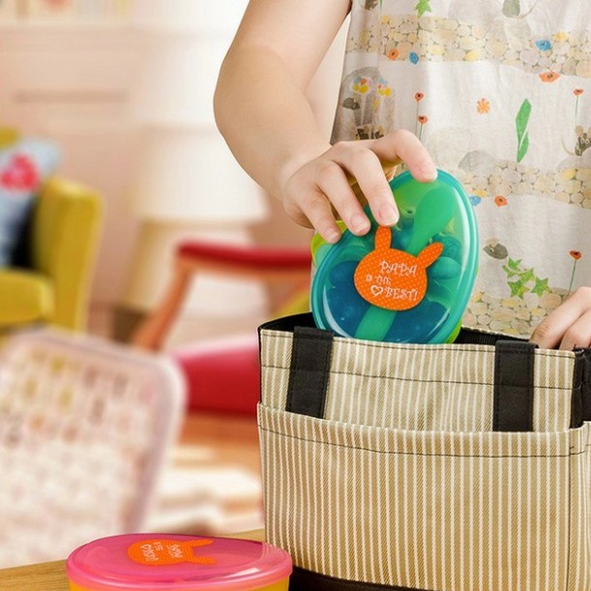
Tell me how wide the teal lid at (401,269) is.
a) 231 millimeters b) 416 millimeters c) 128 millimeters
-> c
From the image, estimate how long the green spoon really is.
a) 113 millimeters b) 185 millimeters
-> a
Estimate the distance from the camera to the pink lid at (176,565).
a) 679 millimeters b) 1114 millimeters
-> b
